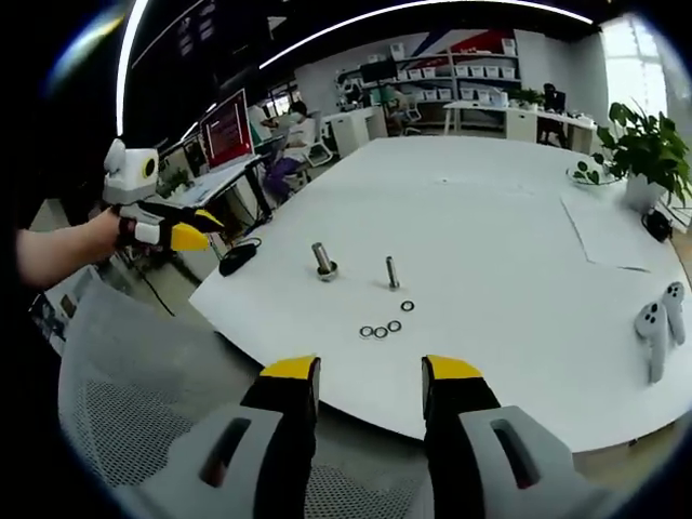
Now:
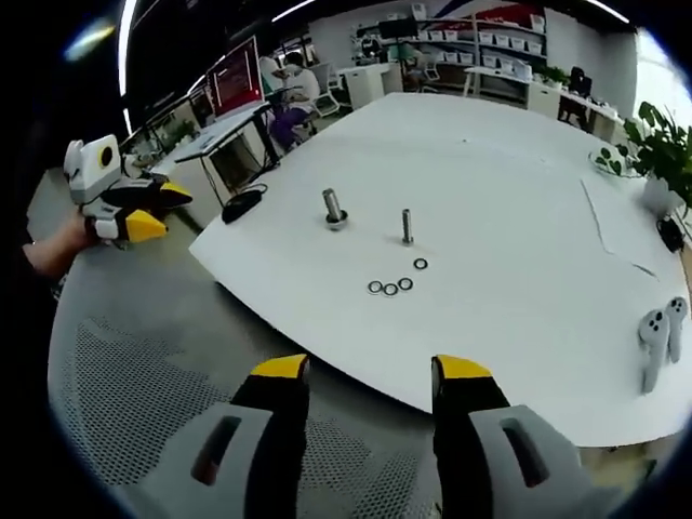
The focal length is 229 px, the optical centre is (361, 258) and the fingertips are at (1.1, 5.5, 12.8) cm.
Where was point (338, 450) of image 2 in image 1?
[341, 486]
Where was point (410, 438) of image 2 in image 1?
[410, 468]
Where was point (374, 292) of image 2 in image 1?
[366, 336]
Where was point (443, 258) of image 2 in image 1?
[429, 298]
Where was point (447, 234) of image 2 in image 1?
[430, 275]
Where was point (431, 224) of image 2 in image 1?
[415, 266]
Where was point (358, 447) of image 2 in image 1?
[360, 482]
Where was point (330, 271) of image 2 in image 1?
[323, 320]
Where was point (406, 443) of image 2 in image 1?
[405, 474]
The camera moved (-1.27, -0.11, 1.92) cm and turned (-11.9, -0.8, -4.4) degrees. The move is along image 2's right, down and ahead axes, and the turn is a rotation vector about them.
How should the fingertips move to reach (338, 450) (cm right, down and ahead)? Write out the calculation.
In image 1: (341, 486)
Lens distortion: too large to triangulate
Estimated depth ≈ 16.3 cm
Right of the camera ≈ -2.2 cm
Down from the camera ≈ 18.8 cm
From the fingertips = (right, down, depth) - fingertips = (-2.2, 18.8, 16.3) - (1.1, 5.5, 12.8) = (-3.3, 13.3, 3.5) cm
Is that point where the fingertips would close? no
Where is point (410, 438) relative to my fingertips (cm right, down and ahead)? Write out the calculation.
In image 1: (410, 468)
Lens distortion: too large to triangulate
Estimated depth ≈ 16.6 cm
Right of the camera ≈ 4.7 cm
Down from the camera ≈ 17.5 cm
From the fingertips = (right, down, depth) - fingertips = (4.7, 17.5, 16.6) - (1.1, 5.5, 12.8) = (3.6, 12.0, 3.8) cm
Is that point where the fingertips would close? no
